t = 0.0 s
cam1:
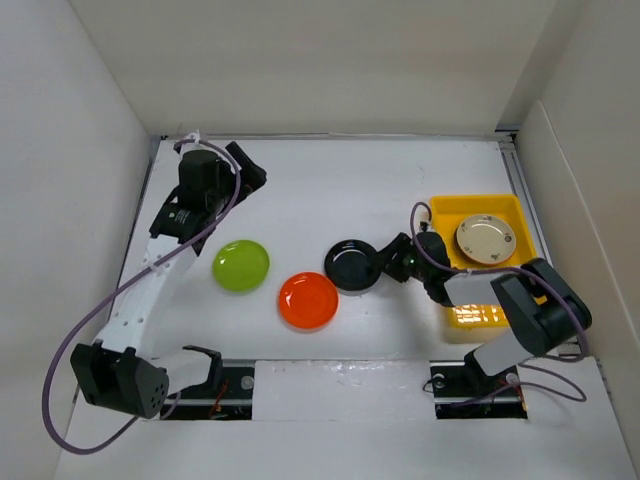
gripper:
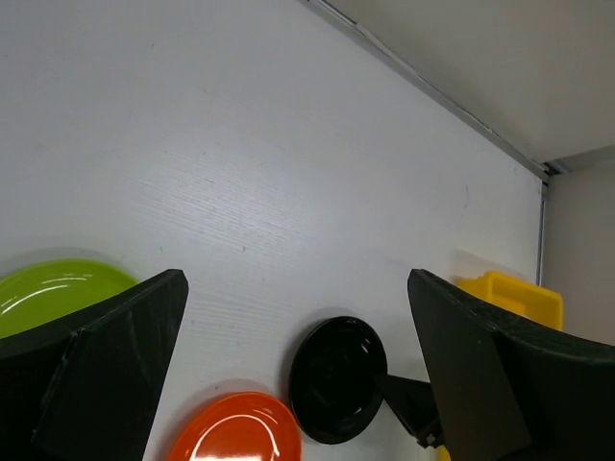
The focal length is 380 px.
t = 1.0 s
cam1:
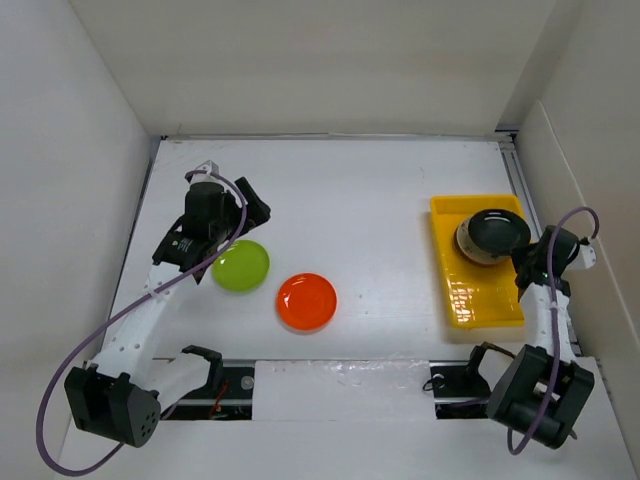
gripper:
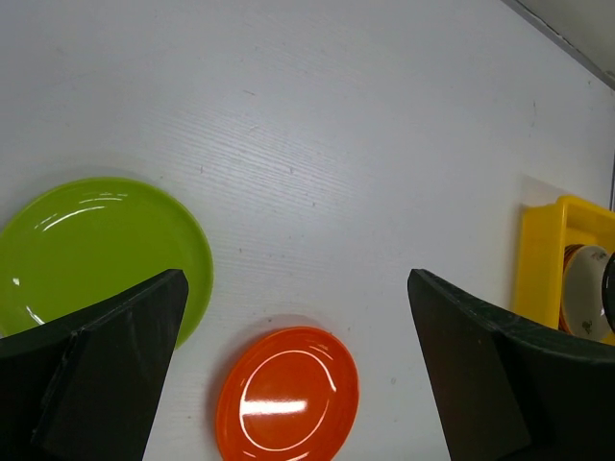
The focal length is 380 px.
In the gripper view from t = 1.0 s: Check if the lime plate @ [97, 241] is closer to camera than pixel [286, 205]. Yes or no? Yes
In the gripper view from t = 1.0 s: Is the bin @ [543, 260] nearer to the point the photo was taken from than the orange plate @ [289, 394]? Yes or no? No
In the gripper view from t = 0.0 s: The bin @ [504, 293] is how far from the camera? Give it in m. It's 0.658 metres away.
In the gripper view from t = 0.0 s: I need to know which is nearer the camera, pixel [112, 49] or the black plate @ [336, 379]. That would be pixel [112, 49].
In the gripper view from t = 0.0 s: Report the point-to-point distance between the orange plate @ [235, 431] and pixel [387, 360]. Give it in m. Approximately 0.230 metres.
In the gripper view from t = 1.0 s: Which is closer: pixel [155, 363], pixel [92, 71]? That's pixel [155, 363].
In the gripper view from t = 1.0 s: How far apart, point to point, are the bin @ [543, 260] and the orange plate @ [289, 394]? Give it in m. Around 0.391 metres, point to point.
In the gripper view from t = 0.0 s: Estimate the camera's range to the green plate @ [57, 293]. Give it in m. The camera is 0.309 metres from the green plate @ [57, 293].
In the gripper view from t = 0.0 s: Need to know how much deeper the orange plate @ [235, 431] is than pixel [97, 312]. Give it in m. That's about 0.288 metres.
